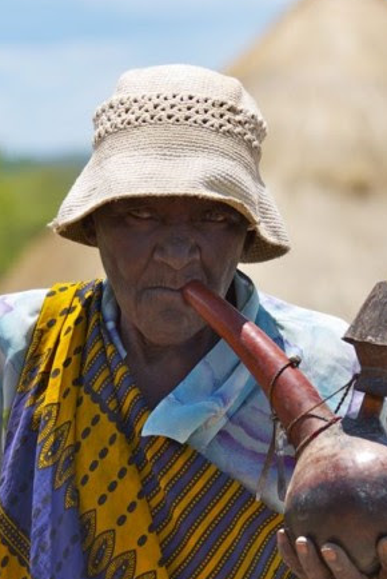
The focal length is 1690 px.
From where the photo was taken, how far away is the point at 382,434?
211 cm

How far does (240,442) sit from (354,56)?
16.5m

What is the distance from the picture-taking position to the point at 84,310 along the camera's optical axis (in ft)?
8.36

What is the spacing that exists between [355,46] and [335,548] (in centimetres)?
1704

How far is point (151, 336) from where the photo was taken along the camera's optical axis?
2.41 metres

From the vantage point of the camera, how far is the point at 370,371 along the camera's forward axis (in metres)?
2.11

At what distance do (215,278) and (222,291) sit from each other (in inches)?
1.4

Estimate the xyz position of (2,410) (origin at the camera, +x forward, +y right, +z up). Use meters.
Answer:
(2.59, -0.29, -0.19)

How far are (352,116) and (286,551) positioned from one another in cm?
1619

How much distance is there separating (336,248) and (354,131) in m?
1.77

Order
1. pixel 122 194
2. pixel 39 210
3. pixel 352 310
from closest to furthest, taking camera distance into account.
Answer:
pixel 122 194 < pixel 352 310 < pixel 39 210

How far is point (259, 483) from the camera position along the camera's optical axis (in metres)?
2.39

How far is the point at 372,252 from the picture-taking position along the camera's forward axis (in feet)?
55.4

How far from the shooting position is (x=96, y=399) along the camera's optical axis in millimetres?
2461

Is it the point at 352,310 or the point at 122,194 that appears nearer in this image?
the point at 122,194

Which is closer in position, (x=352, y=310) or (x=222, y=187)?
(x=222, y=187)

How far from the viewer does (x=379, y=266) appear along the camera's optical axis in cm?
1681

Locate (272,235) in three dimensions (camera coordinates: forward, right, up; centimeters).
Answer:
(243, 11, 8)

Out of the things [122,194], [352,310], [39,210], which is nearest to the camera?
[122,194]

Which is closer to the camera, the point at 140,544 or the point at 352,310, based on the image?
the point at 140,544

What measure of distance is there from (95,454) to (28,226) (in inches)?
2759

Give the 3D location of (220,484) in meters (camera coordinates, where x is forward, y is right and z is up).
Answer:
(2.42, 0.04, -0.28)

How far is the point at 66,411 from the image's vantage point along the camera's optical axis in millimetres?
2438
